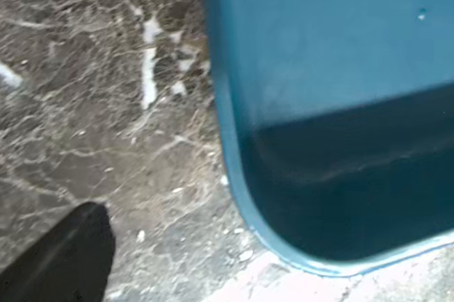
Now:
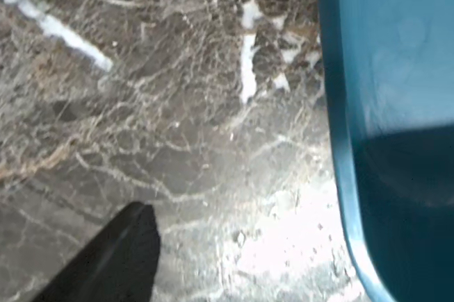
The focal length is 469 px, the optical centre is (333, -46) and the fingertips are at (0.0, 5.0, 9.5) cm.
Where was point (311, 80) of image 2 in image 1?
[205, 85]
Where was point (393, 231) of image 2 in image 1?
[281, 205]
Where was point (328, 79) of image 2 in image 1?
[218, 82]
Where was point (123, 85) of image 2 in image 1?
[31, 99]
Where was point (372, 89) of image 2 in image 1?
[257, 89]
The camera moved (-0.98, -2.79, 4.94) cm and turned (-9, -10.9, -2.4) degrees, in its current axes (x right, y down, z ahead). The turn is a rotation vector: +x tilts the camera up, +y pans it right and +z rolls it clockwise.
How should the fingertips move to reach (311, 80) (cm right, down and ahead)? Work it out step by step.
In image 1: (205, 85)
Lens distortion: small
Corrected for the turn = (205, 85) rotated by (9, 10.9, 2.4) degrees = (296, 2)
Disparity in y = 2 − 80 = -78 px
Pixels from centre = 2 − (-46) = 48 px
Depth = (focal length × move down − pixels from centre × move ahead) ÷ disparity = (469 × (-2.79) − 48 × 4.94) ÷ (-78) = (-1308.51 − 237.12) ÷ (-78) = -1545.63 ÷ (-78) = 19.8 cm
Right of the camera ≈ -0.9 cm
Down from the camera ≈ 5.0 cm
Offset = (right, down, depth) − fingertips = (-0.9, 5.0, 19.8) − (0.0, 5.0, 9.5) = (-0.9, 0.0, 10.3) cm
Is that point where the fingertips would close? no
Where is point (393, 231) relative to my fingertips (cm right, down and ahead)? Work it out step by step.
In image 1: (281, 205)
Lens distortion: small
Corrected for the turn = (281, 205) rotated by (9, 10.9, 2.4) degrees = (363, 116)
Disparity in y = 116 − 231 = -115 px
Pixels from centre = 116 − (-46) = 162 px
Depth = (focal length × move down − pixels from centre × move ahead) ÷ disparity = (469 × (-2.79) − 162 × 4.94) ÷ (-115) = (-1308.51 − 800.28) ÷ (-115) = -2108.79 ÷ (-115) = 18.3 cm
Right of the camera ≈ 2.4 cm
Down from the camera ≈ 10.1 cm
Offset = (right, down, depth) − fingertips = (2.4, 10.1, 18.3) − (0.0, 5.0, 9.5) = (2.4, 5.1, 8.8) cm
Is that point where the fingertips would close? no
